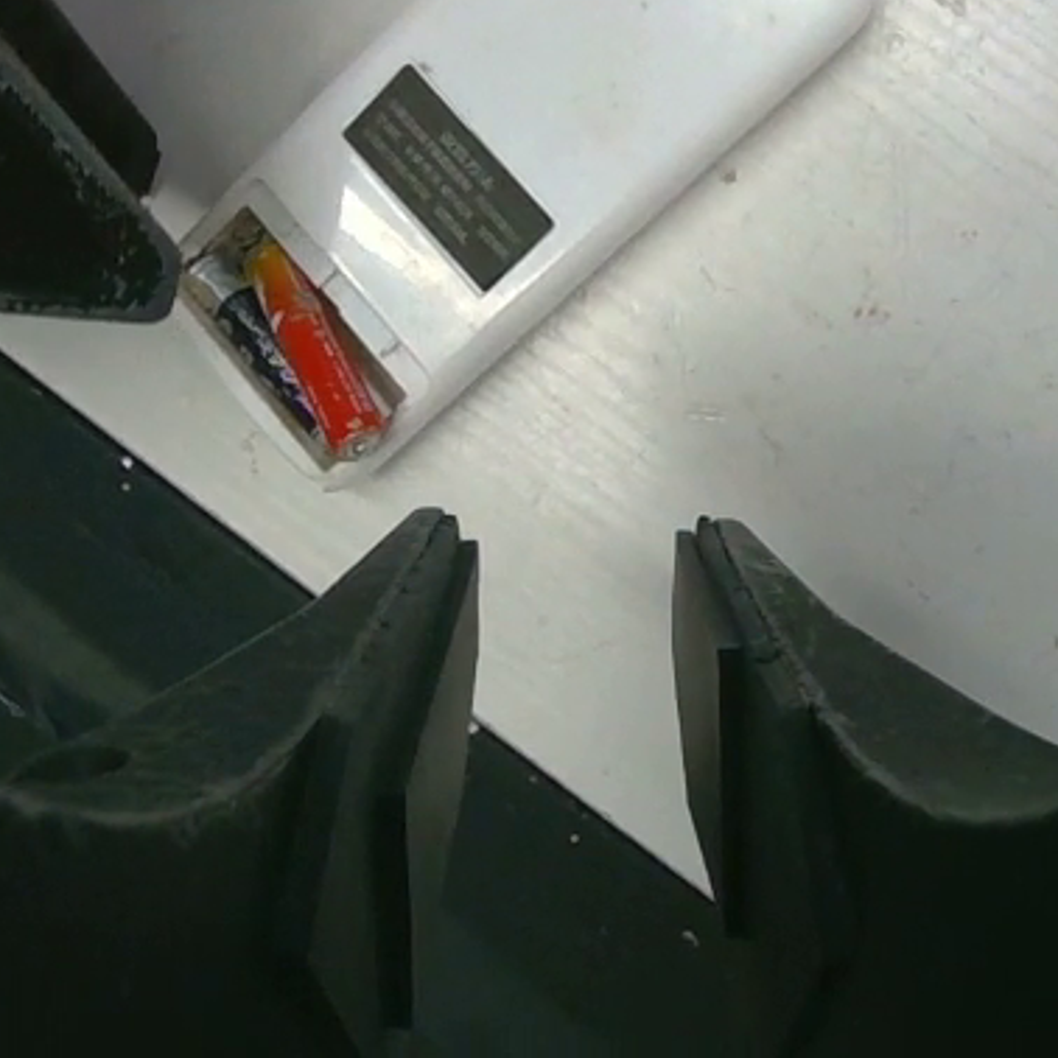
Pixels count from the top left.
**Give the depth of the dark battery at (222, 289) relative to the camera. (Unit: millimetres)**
220 mm

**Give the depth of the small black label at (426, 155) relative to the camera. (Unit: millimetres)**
203 mm

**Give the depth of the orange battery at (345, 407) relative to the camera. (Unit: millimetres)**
212 mm

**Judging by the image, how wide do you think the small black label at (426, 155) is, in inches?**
0.6 in

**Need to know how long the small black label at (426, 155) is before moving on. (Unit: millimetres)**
36 mm

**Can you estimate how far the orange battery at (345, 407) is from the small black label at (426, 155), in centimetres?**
4.6 cm

